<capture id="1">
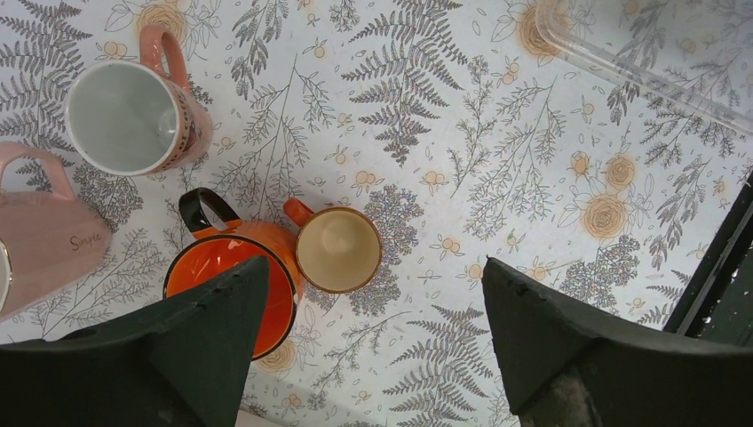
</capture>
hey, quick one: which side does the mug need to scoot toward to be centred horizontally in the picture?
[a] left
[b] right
b
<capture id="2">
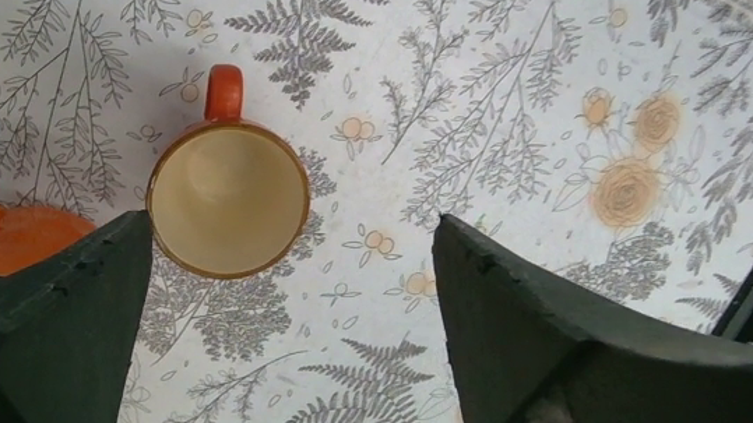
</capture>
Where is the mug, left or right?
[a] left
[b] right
a
